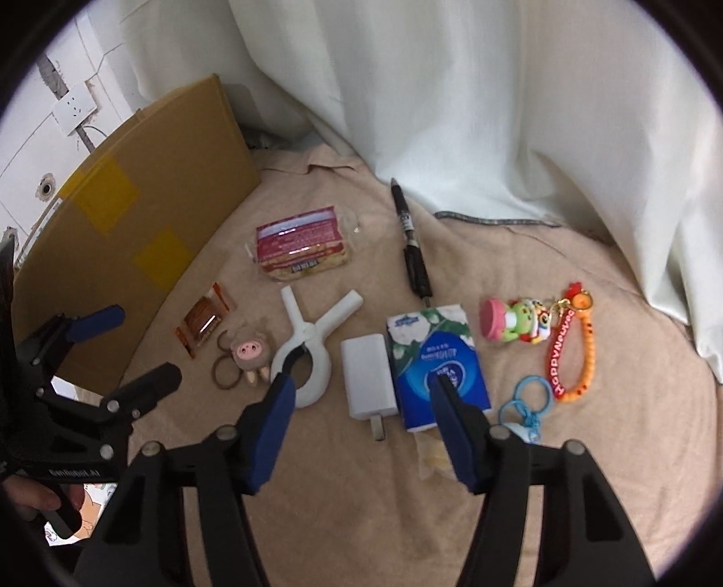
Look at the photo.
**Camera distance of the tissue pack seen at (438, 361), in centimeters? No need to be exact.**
approximately 15 centimeters

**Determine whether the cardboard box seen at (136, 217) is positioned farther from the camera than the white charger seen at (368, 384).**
yes

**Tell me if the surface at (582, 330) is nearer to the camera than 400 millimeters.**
yes

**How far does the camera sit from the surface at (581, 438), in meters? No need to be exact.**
approximately 0.13 meters

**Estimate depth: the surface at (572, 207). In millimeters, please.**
approximately 190 millimeters

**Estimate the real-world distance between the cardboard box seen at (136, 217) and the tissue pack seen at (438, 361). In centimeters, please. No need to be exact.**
approximately 27 centimeters

